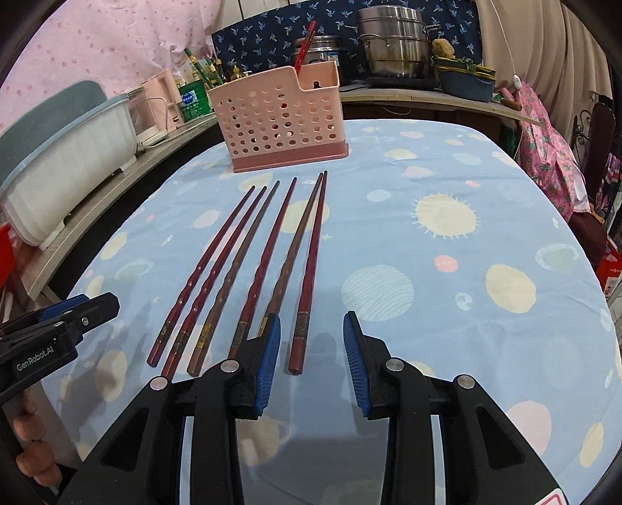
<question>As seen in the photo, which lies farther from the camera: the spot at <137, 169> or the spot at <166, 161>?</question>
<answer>the spot at <166, 161></answer>
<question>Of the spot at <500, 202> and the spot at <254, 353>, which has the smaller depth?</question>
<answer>the spot at <254, 353></answer>
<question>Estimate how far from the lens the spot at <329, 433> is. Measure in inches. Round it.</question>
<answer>roughly 4 inches</answer>
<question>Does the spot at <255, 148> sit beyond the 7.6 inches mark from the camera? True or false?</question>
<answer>true</answer>
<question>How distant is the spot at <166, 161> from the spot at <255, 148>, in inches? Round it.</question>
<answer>roughly 12 inches</answer>
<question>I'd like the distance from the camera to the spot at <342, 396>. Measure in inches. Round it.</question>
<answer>roughly 4 inches</answer>
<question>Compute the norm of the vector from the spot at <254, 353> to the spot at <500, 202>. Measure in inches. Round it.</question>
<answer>roughly 11 inches</answer>
